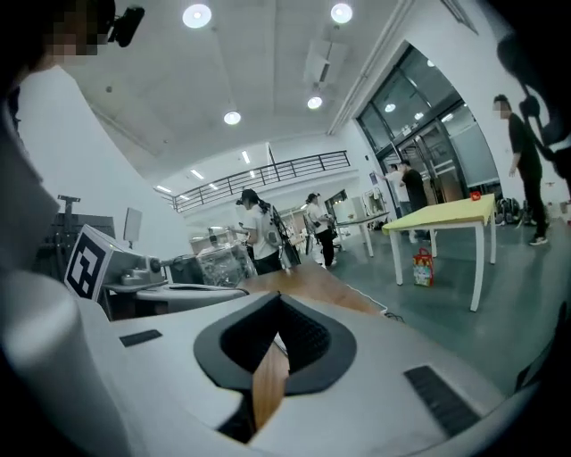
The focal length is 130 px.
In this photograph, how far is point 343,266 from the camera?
2534 millimetres

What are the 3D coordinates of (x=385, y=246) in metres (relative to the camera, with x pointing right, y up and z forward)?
(2.325, -0.453, 2.619)

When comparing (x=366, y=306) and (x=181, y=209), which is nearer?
(x=366, y=306)

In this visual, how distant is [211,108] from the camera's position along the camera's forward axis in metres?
3.573

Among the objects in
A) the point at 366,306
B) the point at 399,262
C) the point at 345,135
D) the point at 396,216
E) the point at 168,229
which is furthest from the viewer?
the point at 345,135

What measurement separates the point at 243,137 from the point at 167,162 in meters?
3.592

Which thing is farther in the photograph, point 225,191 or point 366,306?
point 225,191

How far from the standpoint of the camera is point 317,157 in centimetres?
520.6

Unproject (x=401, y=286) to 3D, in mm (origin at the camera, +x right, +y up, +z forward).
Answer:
(1359, -679, 1179)

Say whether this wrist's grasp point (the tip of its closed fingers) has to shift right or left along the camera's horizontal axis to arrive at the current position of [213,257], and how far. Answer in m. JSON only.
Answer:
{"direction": "left", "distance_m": 0.746}

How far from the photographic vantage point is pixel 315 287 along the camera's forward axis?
574 mm

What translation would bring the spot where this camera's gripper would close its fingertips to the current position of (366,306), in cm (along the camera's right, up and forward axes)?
(25.8, -18.9, 23.0)

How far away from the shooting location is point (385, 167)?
397.6 centimetres

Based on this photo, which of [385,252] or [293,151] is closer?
[385,252]

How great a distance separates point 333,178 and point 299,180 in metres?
1.399

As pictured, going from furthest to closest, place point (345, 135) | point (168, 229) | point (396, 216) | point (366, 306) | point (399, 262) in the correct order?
point (345, 135) → point (396, 216) → point (168, 229) → point (399, 262) → point (366, 306)

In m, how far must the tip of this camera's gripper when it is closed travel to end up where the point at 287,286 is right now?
0.630

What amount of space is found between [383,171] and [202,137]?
721.7cm

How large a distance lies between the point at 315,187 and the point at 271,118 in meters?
3.479

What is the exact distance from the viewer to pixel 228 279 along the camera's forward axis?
1360 millimetres

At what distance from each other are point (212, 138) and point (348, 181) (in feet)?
19.888

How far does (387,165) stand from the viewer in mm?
3869

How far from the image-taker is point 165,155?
4424 mm

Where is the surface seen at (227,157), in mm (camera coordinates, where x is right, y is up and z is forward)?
(-2635, 3254, 5676)

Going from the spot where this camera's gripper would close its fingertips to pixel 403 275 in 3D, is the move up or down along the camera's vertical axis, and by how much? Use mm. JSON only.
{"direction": "down", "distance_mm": 574}

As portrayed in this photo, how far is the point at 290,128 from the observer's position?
497.2cm

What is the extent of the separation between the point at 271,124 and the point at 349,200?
461.1 centimetres
